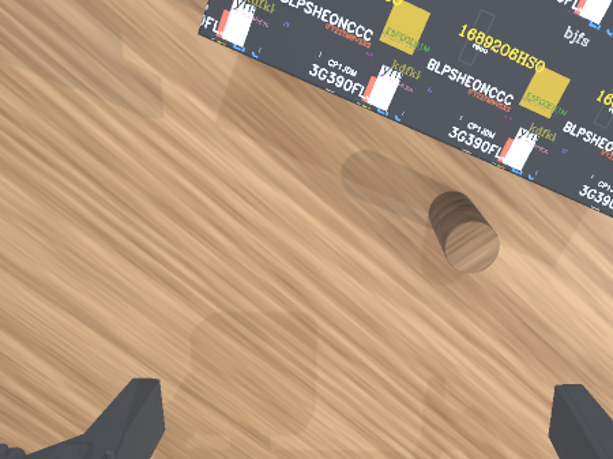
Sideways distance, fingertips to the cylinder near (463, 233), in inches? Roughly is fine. right by 2 inches
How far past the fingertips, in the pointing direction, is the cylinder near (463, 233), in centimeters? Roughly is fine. 11 centimeters
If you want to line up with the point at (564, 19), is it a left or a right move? right
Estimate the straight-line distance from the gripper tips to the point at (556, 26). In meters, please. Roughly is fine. 0.13 meters
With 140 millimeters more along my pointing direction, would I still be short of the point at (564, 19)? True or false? false
